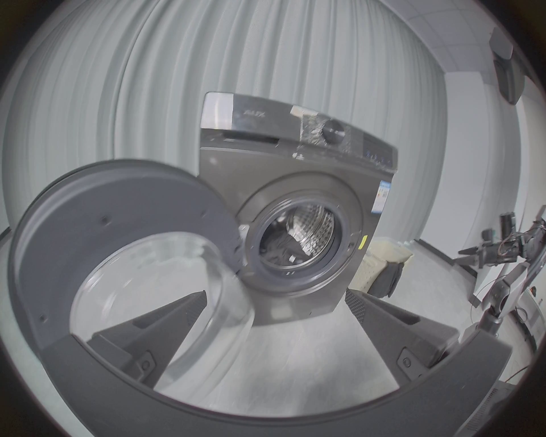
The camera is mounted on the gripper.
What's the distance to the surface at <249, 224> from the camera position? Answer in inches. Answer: 15.1 in
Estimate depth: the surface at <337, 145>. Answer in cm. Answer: 32.5 cm
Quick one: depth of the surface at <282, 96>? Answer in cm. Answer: 70.5 cm
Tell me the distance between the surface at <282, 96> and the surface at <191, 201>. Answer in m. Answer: 0.879 m
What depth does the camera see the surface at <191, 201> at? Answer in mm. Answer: 176 mm
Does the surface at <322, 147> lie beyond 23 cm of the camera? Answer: yes
